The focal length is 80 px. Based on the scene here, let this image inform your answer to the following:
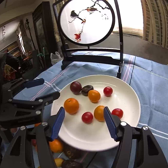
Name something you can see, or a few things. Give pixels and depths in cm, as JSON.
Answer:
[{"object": "dark plum", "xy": [76, 87], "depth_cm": 26.4}, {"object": "white plate", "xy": [129, 103], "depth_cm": 20.3}, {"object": "round painted screen", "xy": [86, 23], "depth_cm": 30.2}, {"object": "mandarin", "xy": [56, 145], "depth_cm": 13.2}]

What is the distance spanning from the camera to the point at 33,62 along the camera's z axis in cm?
177.7

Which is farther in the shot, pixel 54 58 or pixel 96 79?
pixel 54 58

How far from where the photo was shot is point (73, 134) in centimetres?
17.0

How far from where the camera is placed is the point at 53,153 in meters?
0.136

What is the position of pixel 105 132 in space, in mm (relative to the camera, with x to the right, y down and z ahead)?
(53, 117, 163)

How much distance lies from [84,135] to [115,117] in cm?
12.4

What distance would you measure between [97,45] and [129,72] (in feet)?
2.866

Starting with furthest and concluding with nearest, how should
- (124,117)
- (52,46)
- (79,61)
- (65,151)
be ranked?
(52,46)
(79,61)
(124,117)
(65,151)

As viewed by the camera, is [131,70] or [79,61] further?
[79,61]

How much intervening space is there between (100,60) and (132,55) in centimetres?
74.9

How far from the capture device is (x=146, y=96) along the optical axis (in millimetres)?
218

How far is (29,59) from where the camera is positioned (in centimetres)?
236.6

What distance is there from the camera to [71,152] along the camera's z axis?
124 mm

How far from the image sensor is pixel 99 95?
0.233 meters

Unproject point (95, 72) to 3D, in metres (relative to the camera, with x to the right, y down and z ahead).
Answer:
(0.057, -0.055, 0.390)

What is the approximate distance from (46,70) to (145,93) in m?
0.565

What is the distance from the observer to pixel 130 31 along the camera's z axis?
677mm
